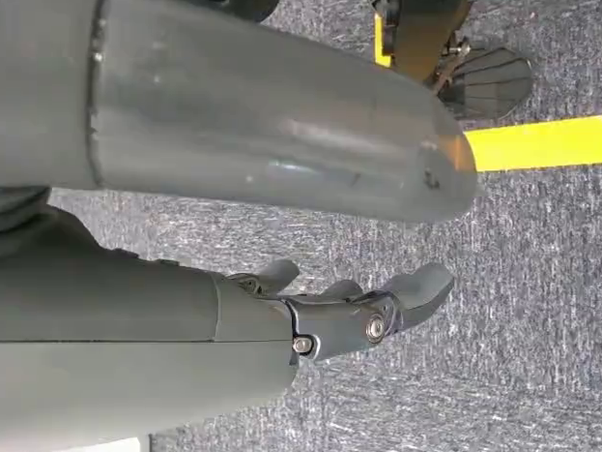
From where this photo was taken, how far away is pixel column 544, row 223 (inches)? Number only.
20.7
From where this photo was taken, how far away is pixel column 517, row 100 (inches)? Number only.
21.2
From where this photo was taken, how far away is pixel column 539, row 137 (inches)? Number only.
20.8
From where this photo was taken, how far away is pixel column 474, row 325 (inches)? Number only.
22.9
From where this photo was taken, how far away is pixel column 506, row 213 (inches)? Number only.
21.9
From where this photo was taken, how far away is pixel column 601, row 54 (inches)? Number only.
19.1
